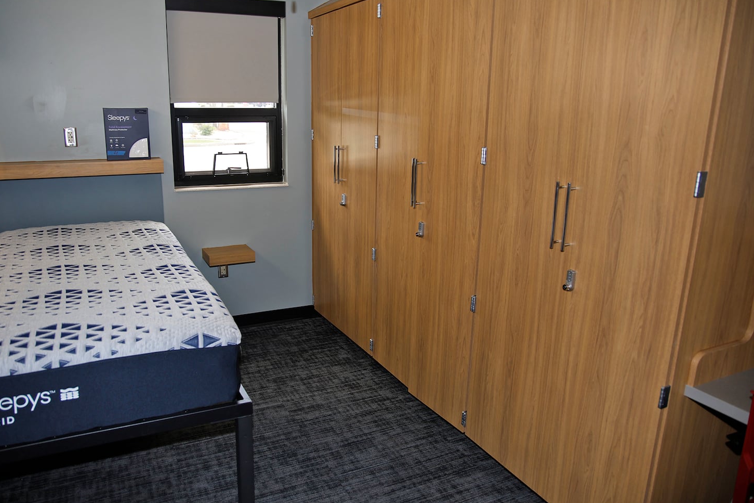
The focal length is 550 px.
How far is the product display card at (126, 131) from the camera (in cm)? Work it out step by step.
Edge pixels: (125, 107), (125, 160)
Real size ≈ 33.7 cm
Size in the image = 160 - 107 = 53 px
Depth = focal length × real size / size in the image = 550 × 33.7 / 53 = 349.7 cm
